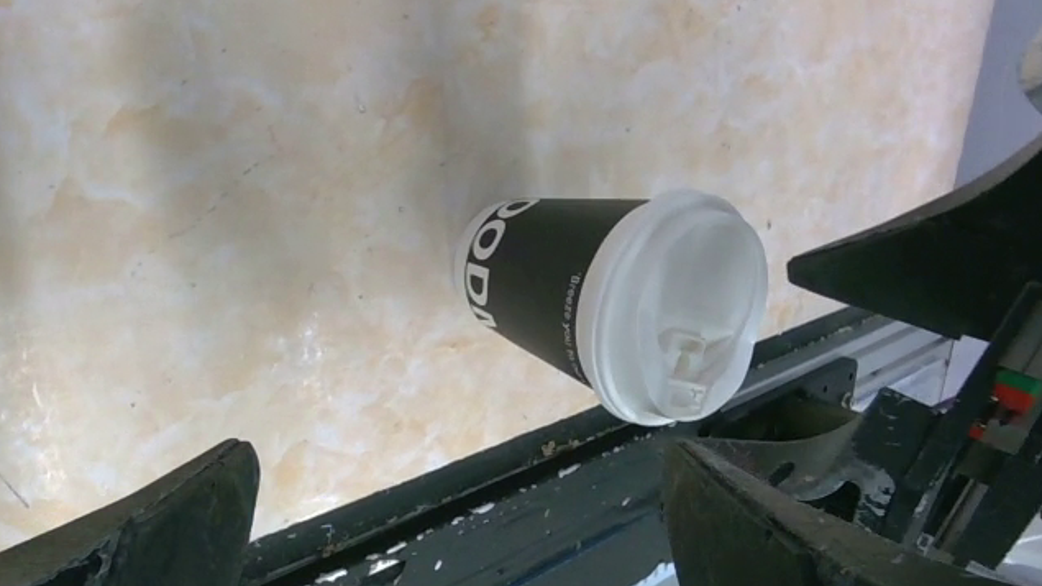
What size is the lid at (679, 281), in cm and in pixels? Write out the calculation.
Real size: about 8.5 cm
Endpoints: (636, 421), (706, 195)
Size in the image = sqrt((706 - 636)^2 + (421 - 195)^2) = 237 px
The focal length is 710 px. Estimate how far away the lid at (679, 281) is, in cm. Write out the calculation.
Depth = focal length * real size / size in the image = 710 * 8.5 / 237 = 25.5 cm
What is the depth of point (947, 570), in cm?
8.4
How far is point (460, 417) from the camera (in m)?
0.367
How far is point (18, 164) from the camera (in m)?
0.225
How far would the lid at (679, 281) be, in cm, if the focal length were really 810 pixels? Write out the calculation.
Depth = focal length * real size / size in the image = 810 * 8.5 / 237 = 29.1 cm
